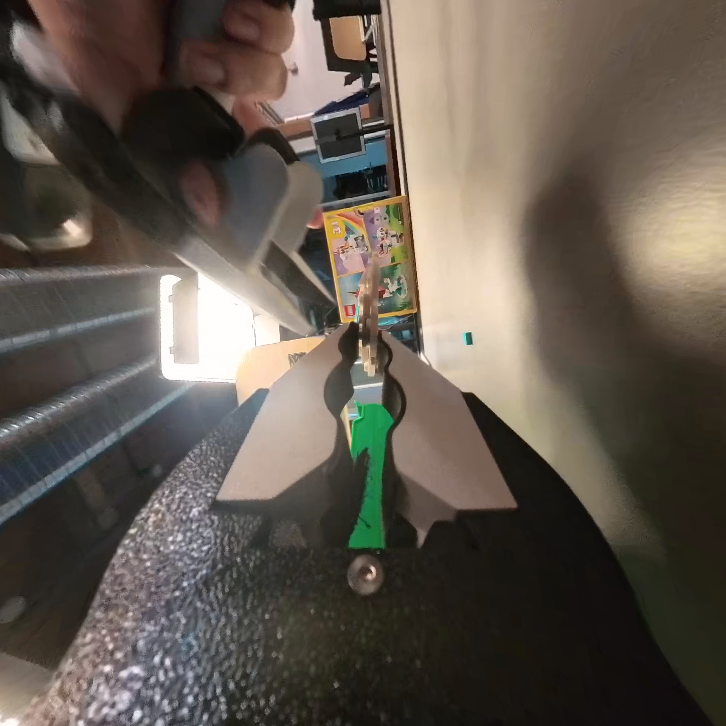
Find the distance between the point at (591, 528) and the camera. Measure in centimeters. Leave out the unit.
6.0
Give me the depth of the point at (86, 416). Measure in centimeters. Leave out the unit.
187.8
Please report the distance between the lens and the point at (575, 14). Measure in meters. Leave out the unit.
0.062
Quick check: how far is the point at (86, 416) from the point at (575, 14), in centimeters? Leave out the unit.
255.0
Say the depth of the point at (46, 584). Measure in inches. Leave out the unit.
78.9
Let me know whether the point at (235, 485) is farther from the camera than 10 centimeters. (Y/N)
N
